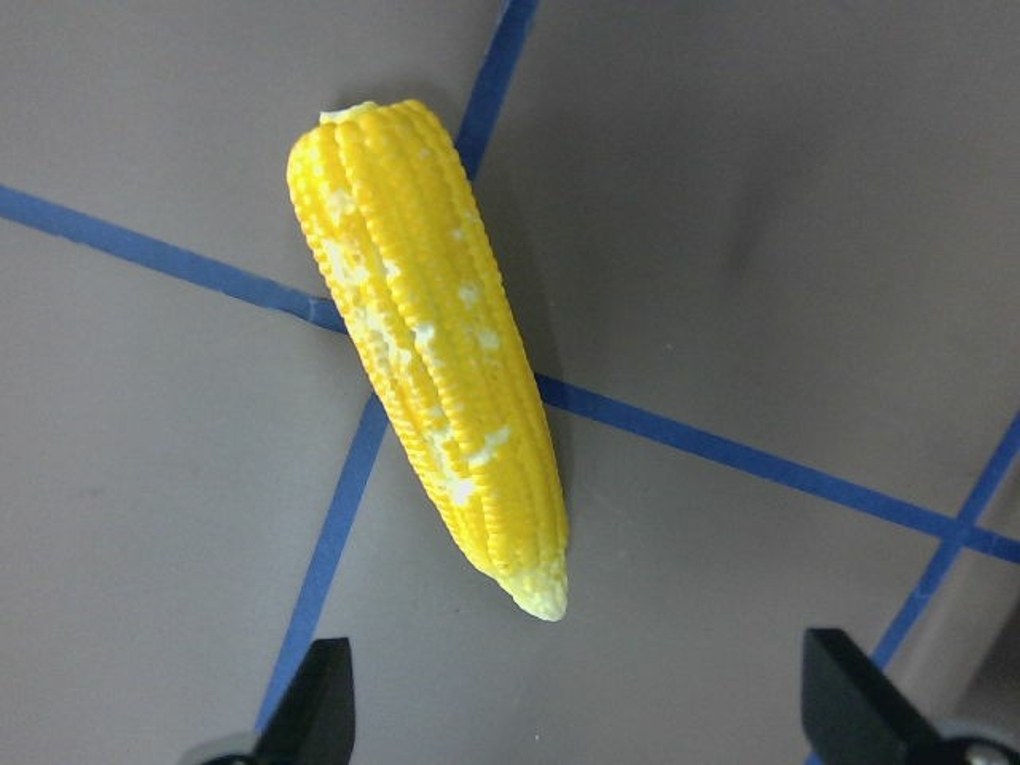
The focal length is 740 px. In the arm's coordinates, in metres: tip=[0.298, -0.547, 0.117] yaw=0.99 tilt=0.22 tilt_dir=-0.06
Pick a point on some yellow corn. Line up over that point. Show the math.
Yellow corn: pixel (380, 192)
Where the gripper would land: (526, 493)
Offset right in the picture ≈ -0.039 m
Offset up in the picture ≈ 0.094 m
Picture right, in the arm's axes = (cos(yaw), sin(yaw)) = (cos(0.99), sin(0.99)) = (0.549, 0.836)
Picture up, in the arm's axes = (-sin(yaw), cos(yaw)) = (-0.836, 0.549)
Move = offset right * picture right + offset up * picture up = -0.039 * (0.549, 0.836) + 0.094 * (-0.836, 0.549) = (-0.100, 0.019) m
New position = tip + move = (0.298, -0.547) + (-0.100, 0.019) = (0.198, -0.528) m
Distance to move = sqrt((-0.100)^2 + 0.019^2) = 0.102 m
Already lined up (within 0.02 m)? 0.102 >= 0.02, so no
